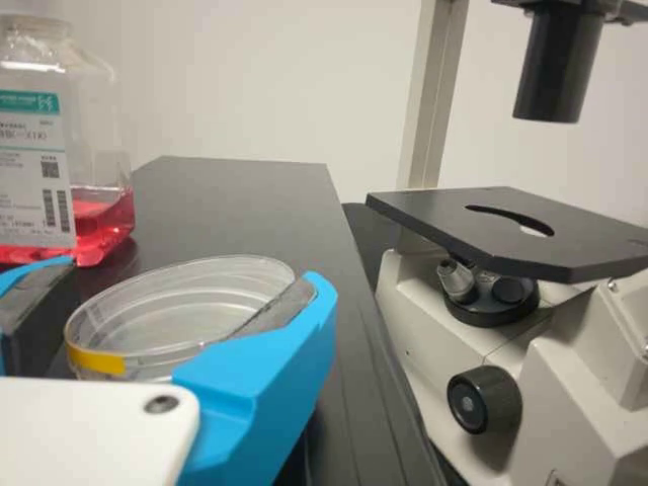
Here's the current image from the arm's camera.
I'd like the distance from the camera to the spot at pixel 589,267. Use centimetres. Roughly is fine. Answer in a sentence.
The depth is 28 cm.
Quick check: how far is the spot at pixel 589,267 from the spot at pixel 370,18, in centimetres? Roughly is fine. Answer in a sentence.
It's about 89 cm.
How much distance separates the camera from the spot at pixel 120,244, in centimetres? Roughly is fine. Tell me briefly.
About 33 cm.
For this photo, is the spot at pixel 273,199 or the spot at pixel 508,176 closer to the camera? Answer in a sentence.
That's the spot at pixel 273,199.
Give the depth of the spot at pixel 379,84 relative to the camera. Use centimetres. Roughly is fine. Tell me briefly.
105 cm.
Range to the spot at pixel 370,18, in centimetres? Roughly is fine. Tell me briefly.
Roughly 100 cm.
